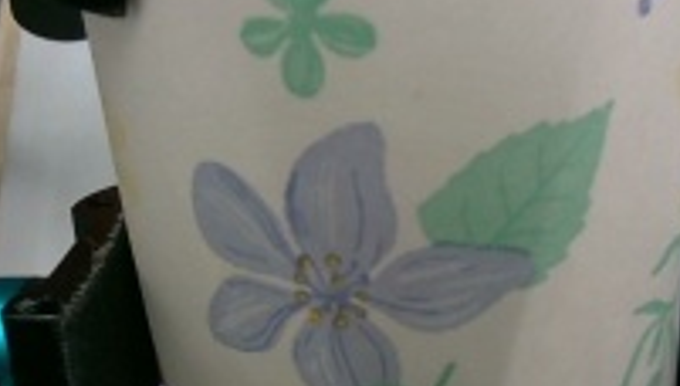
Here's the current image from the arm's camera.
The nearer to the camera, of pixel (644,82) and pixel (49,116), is pixel (644,82).
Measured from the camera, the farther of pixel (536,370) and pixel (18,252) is pixel (18,252).
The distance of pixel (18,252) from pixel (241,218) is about 21.4 centimetres.
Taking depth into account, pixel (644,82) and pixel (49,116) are 29.3 centimetres apart.
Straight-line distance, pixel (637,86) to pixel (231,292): 4.2 centimetres.
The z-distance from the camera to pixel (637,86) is 6.6 centimetres.
